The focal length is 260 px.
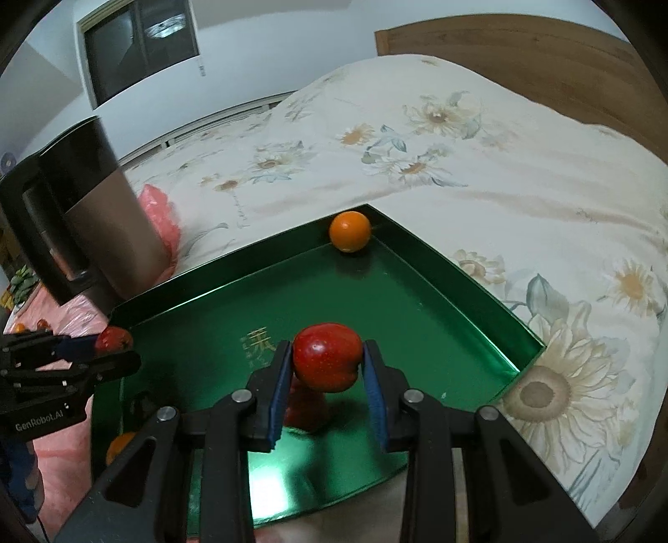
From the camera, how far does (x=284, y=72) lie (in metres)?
1.413

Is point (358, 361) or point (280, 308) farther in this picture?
point (280, 308)

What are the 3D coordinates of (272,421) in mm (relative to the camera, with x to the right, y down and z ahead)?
(-17, 44, 70)

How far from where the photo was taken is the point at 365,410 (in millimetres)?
138

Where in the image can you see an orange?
(119, 447)

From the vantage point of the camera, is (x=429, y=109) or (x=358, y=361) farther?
(x=429, y=109)

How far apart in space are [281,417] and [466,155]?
1.489ft

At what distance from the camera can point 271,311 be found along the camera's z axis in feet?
0.684

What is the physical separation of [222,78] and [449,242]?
1.958 metres

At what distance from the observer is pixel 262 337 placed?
0.623 feet

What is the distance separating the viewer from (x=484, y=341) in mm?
155

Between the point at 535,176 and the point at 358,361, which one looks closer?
the point at 358,361

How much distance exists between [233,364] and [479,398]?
0.171 m

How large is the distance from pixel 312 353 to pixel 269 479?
8.6 centimetres

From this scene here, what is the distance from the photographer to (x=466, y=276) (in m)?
0.164

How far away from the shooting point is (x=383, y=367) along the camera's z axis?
0.309ft

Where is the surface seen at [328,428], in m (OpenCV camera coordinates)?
(0.001, 0.086, 0.132)

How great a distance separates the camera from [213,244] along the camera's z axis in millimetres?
294
